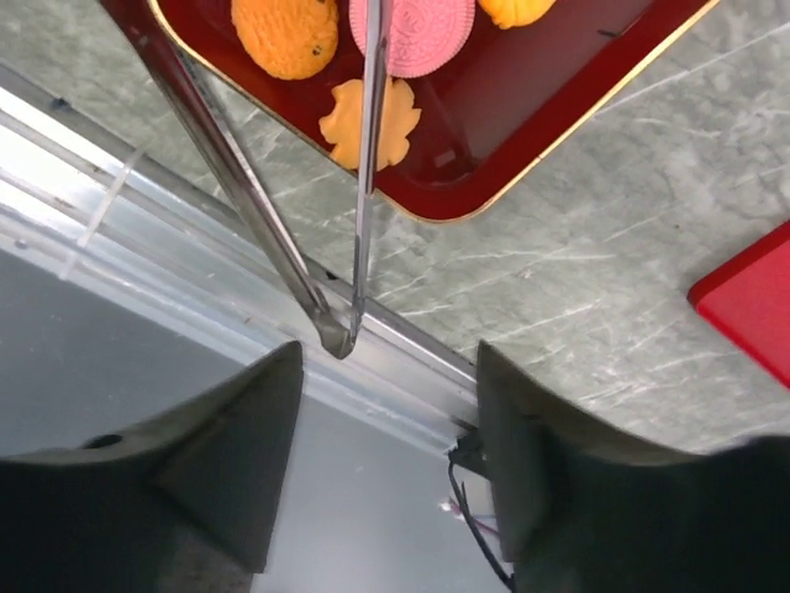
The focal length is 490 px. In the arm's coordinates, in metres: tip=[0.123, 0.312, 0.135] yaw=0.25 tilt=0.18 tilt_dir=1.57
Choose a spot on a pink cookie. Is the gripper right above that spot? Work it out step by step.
Pink cookie: at (432, 30)
Going straight down, the gripper lands at: (384, 186)
Error right in the picture: about 0.020 m
Error up in the picture: about 0.068 m
Picture right, in the arm's axes = (cos(yaw), sin(yaw)) = (cos(0.25), sin(0.25)) = (0.969, 0.247)
Picture up, in the arm's axes = (-sin(yaw), cos(yaw)) = (-0.247, 0.969)
Move = error right * picture right + error up * picture up = 0.020 * (0.969, 0.247) + 0.068 * (-0.247, 0.969) = (0.003, 0.071) m
New position = tip + move = (0.123, 0.312) + (0.003, 0.071) = (0.126, 0.383) m
Length of the move = sqrt(0.003^2 + 0.071^2) = 0.071 m
Lined up (within 0.02 m)? 0.071 >= 0.02, so no
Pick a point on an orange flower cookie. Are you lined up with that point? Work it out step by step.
Orange flower cookie: at (289, 36)
Going straight down, the gripper lands at: (384, 186)
Error right in the picture: about -0.035 m
Error up in the picture: about 0.066 m
Picture right, in the arm's axes = (cos(yaw), sin(yaw)) = (cos(0.25), sin(0.25)) = (0.969, 0.247)
Picture up, in the arm's axes = (-sin(yaw), cos(yaw)) = (-0.247, 0.969)
Move = error right * picture right + error up * picture up = -0.035 * (0.969, 0.247) + 0.066 * (-0.247, 0.969) = (-0.050, 0.055) m
New position = tip + move = (0.123, 0.312) + (-0.050, 0.055) = (0.073, 0.367) m
Length of the move = sqrt((-0.050)^2 + 0.055^2) = 0.074 m
Lined up (within 0.02 m)? 0.074 >= 0.02, so no
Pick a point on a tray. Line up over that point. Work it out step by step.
Tray: at (520, 87)
Going straight down, the gripper lands at: (384, 186)
Error right in the picture: about 0.062 m
Error up in the picture: about 0.042 m
Picture right, in the arm's axes = (cos(yaw), sin(yaw)) = (cos(0.25), sin(0.25)) = (0.969, 0.247)
Picture up, in the arm's axes = (-sin(yaw), cos(yaw)) = (-0.247, 0.969)
Move = error right * picture right + error up * picture up = 0.062 * (0.969, 0.247) + 0.042 * (-0.247, 0.969) = (0.050, 0.056) m
New position = tip + move = (0.123, 0.312) + (0.050, 0.056) = (0.173, 0.368) m
Length of the move = sqrt(0.050^2 + 0.056^2) = 0.075 m
Lined up already (within 0.02 m)? 0.075 >= 0.02, so no
